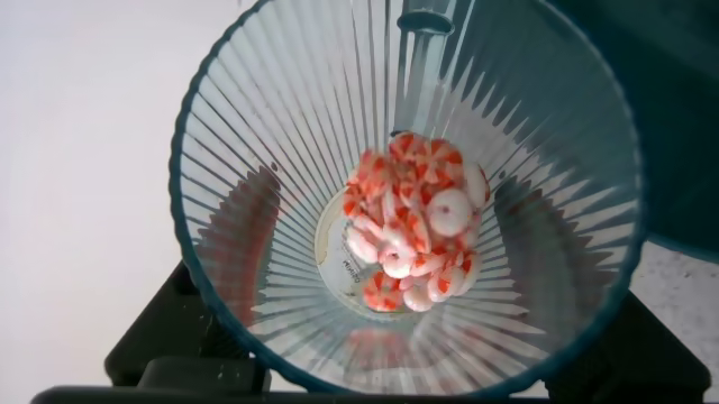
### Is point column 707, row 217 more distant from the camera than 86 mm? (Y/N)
Y

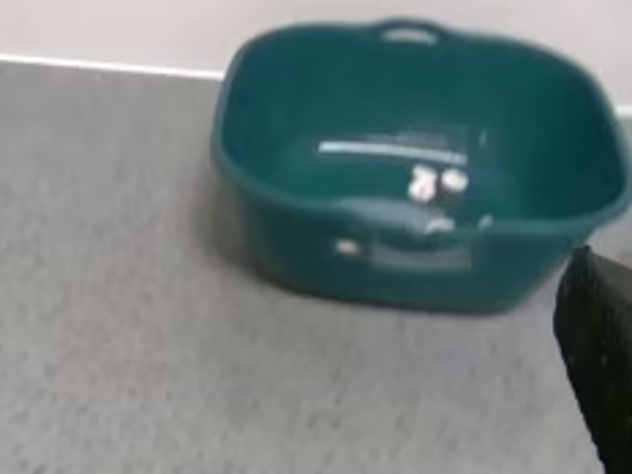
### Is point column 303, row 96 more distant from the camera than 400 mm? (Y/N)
Y

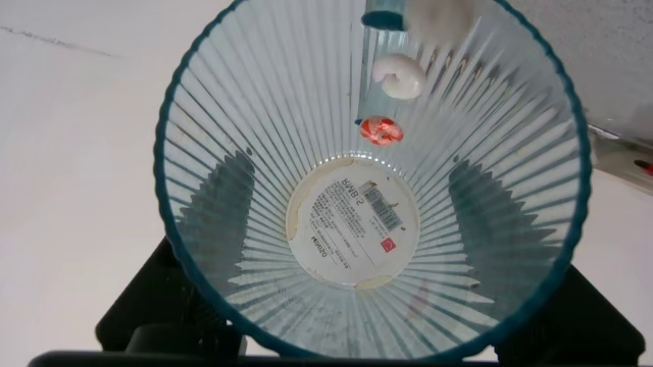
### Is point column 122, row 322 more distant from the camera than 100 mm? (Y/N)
N

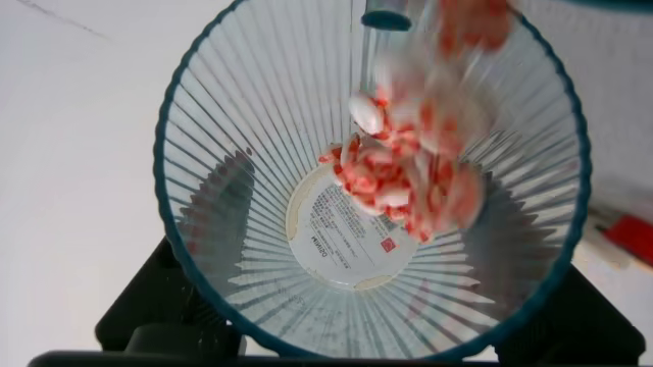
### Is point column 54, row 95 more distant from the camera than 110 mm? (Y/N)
Y

